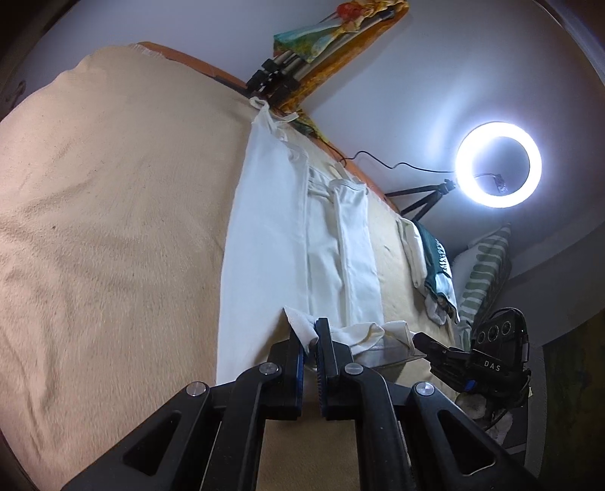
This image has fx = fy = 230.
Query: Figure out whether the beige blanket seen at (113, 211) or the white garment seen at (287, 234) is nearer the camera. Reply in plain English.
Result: Measured from the camera, the closer of the white garment seen at (287, 234) and the beige blanket seen at (113, 211) is the beige blanket.
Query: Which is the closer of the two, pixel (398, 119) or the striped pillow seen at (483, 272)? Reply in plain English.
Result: The nearer to the camera, of pixel (398, 119) and the striped pillow seen at (483, 272), is pixel (398, 119).
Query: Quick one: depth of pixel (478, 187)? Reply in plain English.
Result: In camera coordinates, pixel (478, 187) has a depth of 477 millimeters.
